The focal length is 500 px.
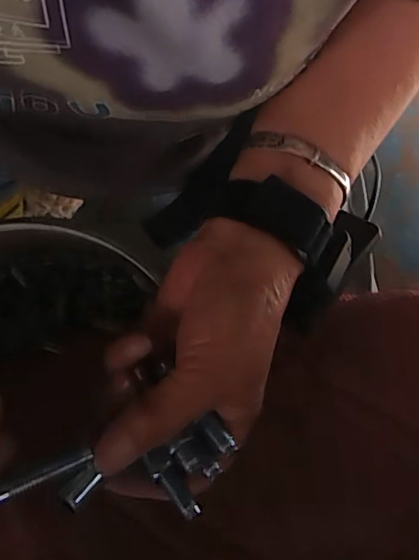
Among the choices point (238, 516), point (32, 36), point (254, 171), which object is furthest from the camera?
point (238, 516)

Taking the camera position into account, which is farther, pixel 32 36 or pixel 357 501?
pixel 357 501

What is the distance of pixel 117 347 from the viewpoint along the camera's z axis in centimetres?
24.3

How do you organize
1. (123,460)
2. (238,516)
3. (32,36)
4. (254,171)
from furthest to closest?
(238,516) → (254,171) → (123,460) → (32,36)

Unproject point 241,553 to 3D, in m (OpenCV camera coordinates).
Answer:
(0.017, 0.136, 0.271)

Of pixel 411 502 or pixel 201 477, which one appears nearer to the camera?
pixel 201 477

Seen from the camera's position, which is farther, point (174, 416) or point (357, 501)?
point (357, 501)

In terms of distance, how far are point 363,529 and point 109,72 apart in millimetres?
251

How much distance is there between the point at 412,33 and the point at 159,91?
130mm

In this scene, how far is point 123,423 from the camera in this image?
0.726 feet

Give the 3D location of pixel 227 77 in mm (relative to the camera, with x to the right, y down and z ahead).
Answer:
(8, -88, 209)

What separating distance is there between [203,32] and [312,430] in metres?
0.207

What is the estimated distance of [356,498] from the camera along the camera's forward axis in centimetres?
26.9

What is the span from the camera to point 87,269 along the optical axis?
55.3 centimetres

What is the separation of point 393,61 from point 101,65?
0.141m

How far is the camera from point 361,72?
23.3cm

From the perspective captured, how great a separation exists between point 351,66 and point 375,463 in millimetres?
204

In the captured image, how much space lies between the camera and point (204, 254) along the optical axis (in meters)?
0.239

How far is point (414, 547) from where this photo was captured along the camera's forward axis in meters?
0.265

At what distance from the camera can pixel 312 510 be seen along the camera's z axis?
26.9cm

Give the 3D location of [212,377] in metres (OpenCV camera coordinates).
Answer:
(0.002, 0.040, 0.222)

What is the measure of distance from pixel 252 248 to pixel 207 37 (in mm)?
93

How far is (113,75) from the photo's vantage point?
0.211m
